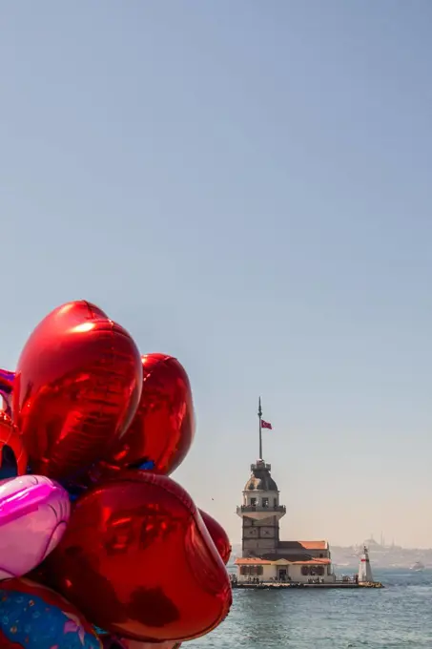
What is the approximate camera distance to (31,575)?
4715mm

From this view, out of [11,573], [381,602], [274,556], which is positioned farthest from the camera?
[274,556]

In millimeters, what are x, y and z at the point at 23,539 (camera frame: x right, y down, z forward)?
(-976, 1090, 4340)

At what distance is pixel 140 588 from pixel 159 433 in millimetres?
1243

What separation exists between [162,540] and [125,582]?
290 millimetres

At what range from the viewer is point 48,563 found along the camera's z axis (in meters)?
4.75

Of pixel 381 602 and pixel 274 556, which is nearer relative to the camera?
pixel 381 602

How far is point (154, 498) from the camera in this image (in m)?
4.67

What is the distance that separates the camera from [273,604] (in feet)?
190

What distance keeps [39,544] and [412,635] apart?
3767 centimetres

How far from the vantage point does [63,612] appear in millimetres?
4480

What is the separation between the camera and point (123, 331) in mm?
5047

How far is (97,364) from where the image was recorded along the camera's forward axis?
4.82m

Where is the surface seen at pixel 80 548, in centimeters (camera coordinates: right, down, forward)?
(-73, 120, 460)

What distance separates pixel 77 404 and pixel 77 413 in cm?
5

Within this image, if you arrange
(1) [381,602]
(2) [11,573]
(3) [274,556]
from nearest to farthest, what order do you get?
(2) [11,573]
(1) [381,602]
(3) [274,556]

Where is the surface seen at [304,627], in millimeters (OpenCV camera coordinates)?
(4303, 14691, 41562)

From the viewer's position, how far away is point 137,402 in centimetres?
505

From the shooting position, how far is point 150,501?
15.2 ft

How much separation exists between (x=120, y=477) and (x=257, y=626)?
39.6 meters

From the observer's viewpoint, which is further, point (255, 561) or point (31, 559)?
point (255, 561)

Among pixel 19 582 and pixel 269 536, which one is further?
pixel 269 536

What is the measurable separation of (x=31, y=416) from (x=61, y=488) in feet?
1.79
